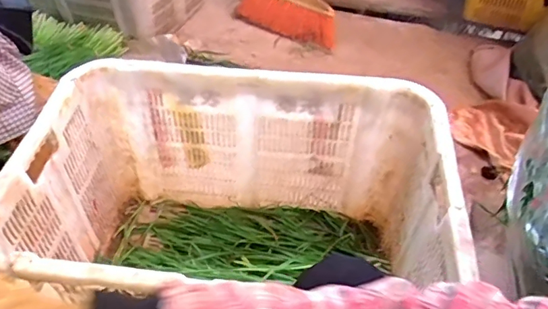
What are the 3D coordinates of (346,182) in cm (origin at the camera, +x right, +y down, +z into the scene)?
(14.8, 5.9, 104.4)

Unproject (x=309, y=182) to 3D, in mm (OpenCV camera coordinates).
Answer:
(74, 60, 1060)

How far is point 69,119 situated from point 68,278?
0.364 meters

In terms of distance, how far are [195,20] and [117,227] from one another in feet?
2.697

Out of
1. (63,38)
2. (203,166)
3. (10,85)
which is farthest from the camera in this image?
(63,38)

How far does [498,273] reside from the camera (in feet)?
3.432

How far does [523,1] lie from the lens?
4.697 feet

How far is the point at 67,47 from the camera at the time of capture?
146.3cm

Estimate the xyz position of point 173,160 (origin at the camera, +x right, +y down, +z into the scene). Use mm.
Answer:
(-219, 14, 1056)

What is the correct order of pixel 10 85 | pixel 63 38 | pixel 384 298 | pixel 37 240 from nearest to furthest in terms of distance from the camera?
pixel 384 298 < pixel 37 240 < pixel 10 85 < pixel 63 38

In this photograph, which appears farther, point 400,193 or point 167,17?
point 167,17

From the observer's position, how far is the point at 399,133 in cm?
93.0

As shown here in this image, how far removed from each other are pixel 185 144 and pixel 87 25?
716 mm

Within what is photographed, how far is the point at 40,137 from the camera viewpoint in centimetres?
78.3

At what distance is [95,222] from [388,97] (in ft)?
2.043

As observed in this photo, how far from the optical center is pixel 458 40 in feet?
5.064

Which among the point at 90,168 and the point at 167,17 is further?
the point at 167,17

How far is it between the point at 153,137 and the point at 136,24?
61.1 cm

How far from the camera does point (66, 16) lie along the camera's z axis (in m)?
1.544

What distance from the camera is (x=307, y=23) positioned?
1594mm

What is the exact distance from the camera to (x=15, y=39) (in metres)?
0.951

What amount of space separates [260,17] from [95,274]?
1288 mm
